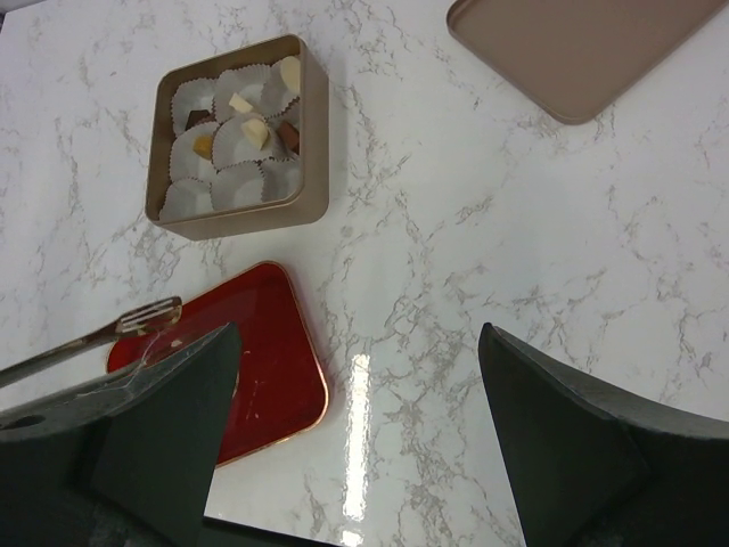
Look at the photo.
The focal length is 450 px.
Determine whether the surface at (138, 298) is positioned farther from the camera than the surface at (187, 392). yep
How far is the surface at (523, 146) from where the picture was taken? approximately 15.7 in
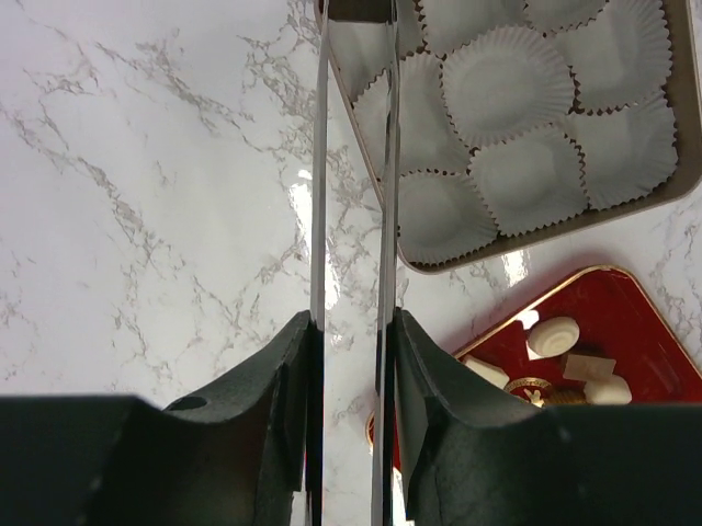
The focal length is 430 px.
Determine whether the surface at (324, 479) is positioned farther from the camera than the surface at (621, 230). yep
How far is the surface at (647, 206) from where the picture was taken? approximately 10.1 in
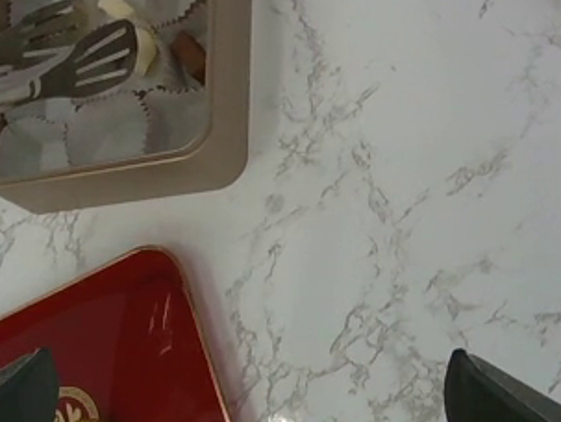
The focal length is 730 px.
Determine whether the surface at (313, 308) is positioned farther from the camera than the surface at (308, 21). nope
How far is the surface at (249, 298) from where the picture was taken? approximately 17.5 in
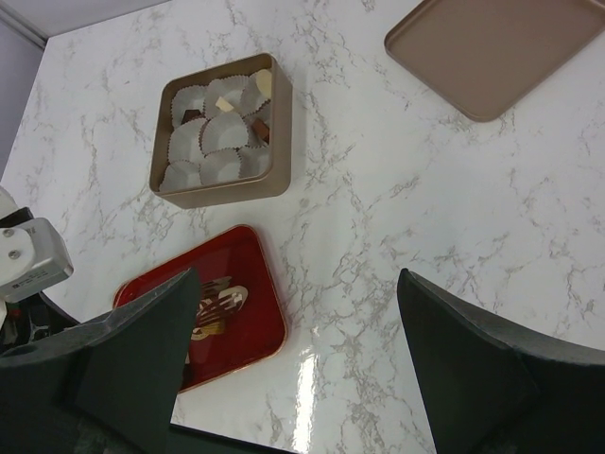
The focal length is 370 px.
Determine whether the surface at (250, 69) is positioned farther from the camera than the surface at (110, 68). nope
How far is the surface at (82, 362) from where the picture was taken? approximately 2.8 in
